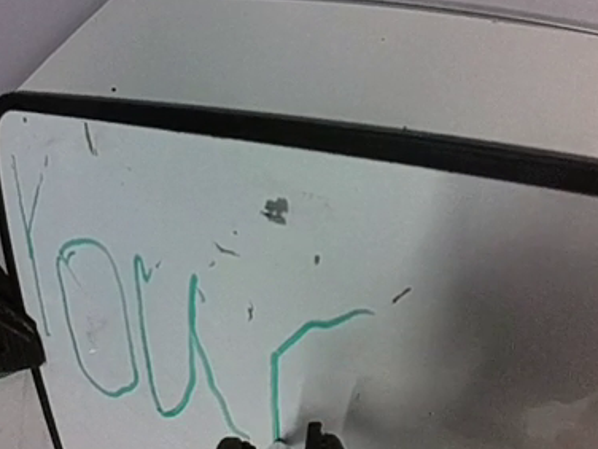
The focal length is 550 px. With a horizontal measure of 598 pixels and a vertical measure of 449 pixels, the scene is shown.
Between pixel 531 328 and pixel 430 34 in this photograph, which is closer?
pixel 531 328

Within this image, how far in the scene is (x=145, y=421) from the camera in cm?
16.8

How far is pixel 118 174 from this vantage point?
0.440ft

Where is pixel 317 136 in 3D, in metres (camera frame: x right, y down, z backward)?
(0.003, -0.017, -0.102)

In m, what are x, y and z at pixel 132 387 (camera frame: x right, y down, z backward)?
(-0.052, 0.053, -0.165)

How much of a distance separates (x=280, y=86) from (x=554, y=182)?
1.194ft

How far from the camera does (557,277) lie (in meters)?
0.087

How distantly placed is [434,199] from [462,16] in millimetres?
392

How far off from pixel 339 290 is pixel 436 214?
2.7 centimetres

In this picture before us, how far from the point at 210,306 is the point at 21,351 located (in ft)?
0.337

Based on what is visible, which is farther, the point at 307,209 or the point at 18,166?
the point at 18,166

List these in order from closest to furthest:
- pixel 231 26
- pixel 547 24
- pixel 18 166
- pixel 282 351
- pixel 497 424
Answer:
1. pixel 497 424
2. pixel 282 351
3. pixel 18 166
4. pixel 547 24
5. pixel 231 26

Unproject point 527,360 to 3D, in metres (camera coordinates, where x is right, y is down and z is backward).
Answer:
(0.043, 0.026, -0.095)

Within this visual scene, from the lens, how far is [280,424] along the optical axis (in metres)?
0.135

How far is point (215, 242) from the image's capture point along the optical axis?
125 mm

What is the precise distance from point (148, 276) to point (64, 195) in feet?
0.122

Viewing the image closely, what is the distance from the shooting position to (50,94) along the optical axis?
0.141m

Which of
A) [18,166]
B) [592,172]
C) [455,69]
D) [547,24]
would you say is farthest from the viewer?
[547,24]

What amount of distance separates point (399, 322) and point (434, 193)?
0.028 metres

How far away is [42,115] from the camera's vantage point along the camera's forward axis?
0.471 ft

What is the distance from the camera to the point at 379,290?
10.7cm

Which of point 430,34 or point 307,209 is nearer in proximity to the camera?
point 307,209

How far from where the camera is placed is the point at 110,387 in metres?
0.172
